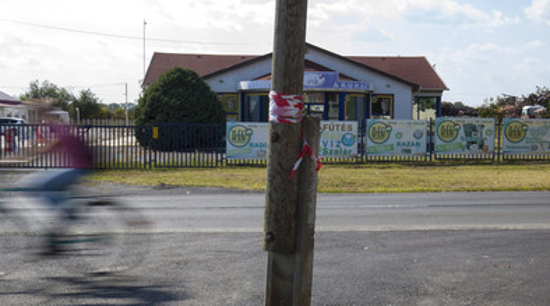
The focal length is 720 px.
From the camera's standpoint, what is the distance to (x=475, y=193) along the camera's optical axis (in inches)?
656

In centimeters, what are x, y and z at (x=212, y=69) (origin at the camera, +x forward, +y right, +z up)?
(4697, -401, 546)

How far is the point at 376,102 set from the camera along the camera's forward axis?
43.3 m

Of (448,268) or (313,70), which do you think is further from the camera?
(313,70)

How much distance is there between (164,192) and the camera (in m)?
17.2

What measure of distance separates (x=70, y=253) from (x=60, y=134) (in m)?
1.35

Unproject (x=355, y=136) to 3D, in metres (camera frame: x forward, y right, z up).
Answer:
(27.49, 3.07, 0.64)

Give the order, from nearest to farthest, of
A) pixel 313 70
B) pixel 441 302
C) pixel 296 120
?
pixel 296 120 → pixel 441 302 → pixel 313 70

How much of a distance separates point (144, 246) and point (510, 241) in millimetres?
4656

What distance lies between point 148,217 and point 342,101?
29.3m

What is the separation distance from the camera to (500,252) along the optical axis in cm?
861

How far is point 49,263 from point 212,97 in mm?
27886

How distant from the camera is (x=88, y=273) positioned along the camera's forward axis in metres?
7.57

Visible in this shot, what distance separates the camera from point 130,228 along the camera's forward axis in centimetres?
893

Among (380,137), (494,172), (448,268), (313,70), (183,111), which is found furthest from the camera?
(313,70)

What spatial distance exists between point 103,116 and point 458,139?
4878cm

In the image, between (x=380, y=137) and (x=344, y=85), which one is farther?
(x=344, y=85)

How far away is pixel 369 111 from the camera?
40.9m

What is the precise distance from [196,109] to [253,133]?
892 centimetres

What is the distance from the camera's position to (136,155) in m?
25.4

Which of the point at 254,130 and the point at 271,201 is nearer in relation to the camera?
the point at 271,201

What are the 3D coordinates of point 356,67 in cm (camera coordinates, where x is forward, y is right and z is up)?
(4239, 485, 505)

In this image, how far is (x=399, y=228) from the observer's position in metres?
10.6
